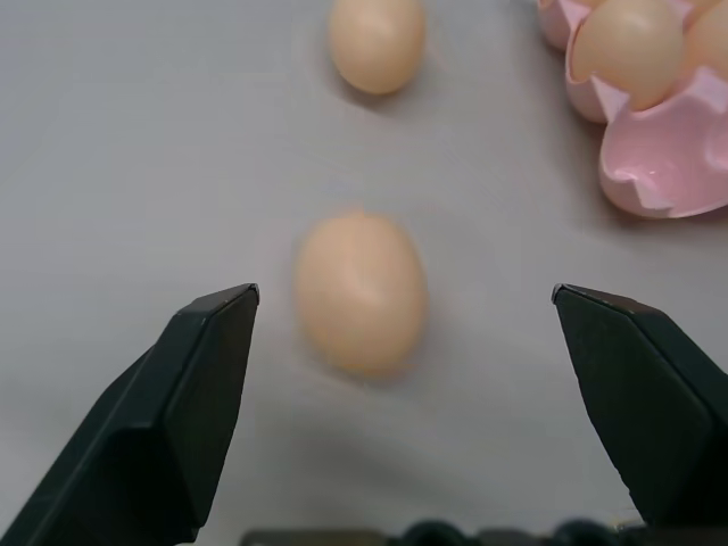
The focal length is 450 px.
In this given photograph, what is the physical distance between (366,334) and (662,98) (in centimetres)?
14.8

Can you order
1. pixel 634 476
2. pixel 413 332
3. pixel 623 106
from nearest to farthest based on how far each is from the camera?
pixel 634 476 < pixel 413 332 < pixel 623 106

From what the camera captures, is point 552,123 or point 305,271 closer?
point 305,271

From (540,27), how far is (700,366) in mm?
203

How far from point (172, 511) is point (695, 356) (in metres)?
0.080

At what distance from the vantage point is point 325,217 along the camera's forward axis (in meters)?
0.157

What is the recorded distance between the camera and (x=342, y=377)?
0.440 feet

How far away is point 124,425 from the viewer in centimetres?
5.6

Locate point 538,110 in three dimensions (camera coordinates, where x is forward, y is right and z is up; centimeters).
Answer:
(19.4, 7.6, 7.2)

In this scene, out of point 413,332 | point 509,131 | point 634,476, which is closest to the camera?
point 634,476

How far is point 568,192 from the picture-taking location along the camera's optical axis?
7.07 inches

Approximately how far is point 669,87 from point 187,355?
0.627 ft

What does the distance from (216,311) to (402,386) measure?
0.252 ft

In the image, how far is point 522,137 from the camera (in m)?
0.187

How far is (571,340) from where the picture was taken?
0.310ft

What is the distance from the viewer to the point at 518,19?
0.215 meters

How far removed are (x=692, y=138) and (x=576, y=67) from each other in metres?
0.053

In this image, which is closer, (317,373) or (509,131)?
(317,373)

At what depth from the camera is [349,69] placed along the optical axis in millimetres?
170

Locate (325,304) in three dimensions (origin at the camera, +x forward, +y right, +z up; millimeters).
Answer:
(123, -11, -8)

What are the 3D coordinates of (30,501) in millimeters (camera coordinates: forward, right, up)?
(52, -39, -26)

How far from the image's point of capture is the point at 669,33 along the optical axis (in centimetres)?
15.9
